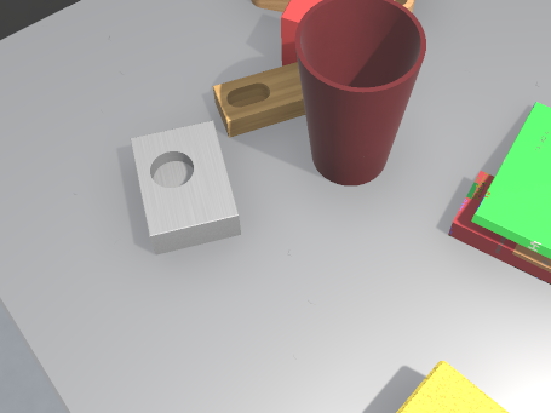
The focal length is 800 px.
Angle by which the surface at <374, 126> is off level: 84 deg
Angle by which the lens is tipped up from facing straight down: 30 deg
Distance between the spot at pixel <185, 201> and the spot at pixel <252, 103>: 10.0 cm
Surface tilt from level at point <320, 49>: 84 deg
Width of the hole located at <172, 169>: 2.7 cm
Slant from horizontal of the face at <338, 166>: 84 deg
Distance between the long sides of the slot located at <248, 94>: 1.6 cm
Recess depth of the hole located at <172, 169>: 1.1 cm
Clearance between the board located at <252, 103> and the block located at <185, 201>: 0.9 cm
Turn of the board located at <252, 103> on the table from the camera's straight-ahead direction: 73 deg
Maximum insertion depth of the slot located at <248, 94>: 1.4 cm
